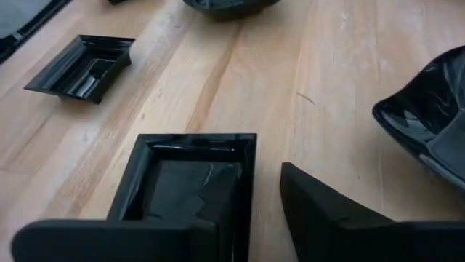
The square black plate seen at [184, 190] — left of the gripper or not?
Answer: Yes
